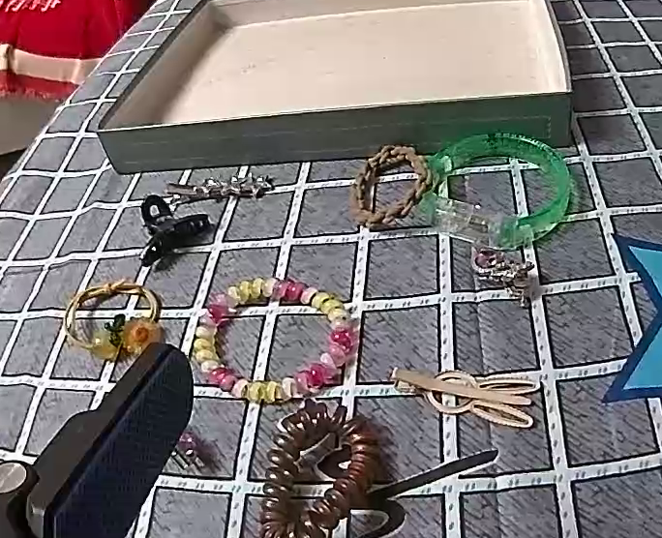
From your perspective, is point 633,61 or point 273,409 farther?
point 633,61

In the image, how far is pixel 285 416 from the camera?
235mm

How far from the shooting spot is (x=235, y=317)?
0.907ft

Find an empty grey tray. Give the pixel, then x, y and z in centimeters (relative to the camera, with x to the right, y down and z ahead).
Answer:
(341, 138), at (0.5, -7.2, 32.7)

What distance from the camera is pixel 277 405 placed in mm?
240

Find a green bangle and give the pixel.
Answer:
(506,186)

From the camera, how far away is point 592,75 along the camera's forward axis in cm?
34.7

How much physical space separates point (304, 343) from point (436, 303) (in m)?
0.060

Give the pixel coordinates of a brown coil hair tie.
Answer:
(317, 471)

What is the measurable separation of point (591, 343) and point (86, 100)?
42.6 centimetres

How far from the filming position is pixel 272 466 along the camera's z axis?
0.211 m

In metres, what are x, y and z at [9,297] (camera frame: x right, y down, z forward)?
(-0.197, 0.024, 0.326)

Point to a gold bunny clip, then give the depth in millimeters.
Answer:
[472,393], 219 millimeters

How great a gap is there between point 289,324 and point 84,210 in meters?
0.185

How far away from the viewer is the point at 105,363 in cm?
27.4

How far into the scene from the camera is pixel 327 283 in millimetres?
279

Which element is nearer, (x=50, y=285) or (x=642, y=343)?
(x=642, y=343)

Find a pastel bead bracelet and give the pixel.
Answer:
(276,338)

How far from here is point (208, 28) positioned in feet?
1.632

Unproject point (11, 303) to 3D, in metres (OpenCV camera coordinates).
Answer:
(-0.194, 0.027, 0.322)

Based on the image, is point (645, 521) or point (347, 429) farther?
point (347, 429)

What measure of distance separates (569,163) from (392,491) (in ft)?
0.641

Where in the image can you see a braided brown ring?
(391, 183)
